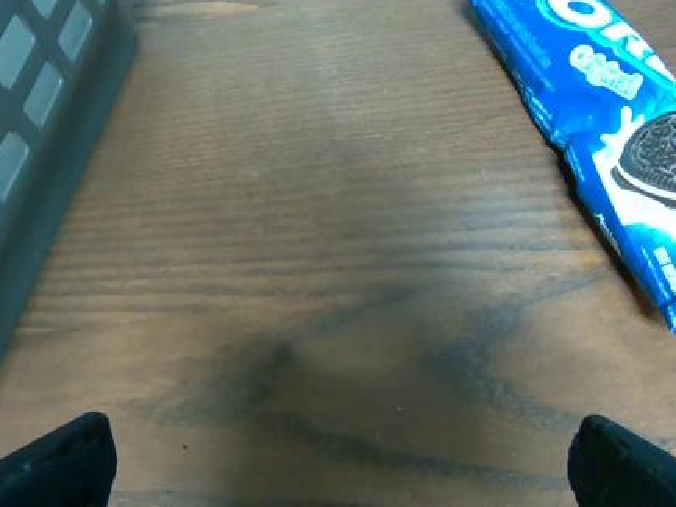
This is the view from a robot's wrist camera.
**Tell me the distance from the camera to the spot at [188, 226]. I need it in meters.**
0.230 m

**What is the distance between the camera and the spot at [249, 61], in meters?**
0.270 m

**Camera-to-spot at [391, 362] range, in meters?**
0.194 m

**Distance between the spot at [391, 362] and the spot at [603, 354] please
I need it in meters.**
0.078 m

**What distance separates the spot at [352, 375] from the camera, in meters?**
0.194 m

**What's the distance from my viewpoint to the spot at [603, 354], in meters?**
0.186 m

**Find the real distance, not the image one, between the spot at [249, 61] and the spot at [414, 414]. I need it in meters.**
0.197 m

**The spot at [263, 361] is less than 0.4 m from camera, true? Reply YES or NO.**
YES

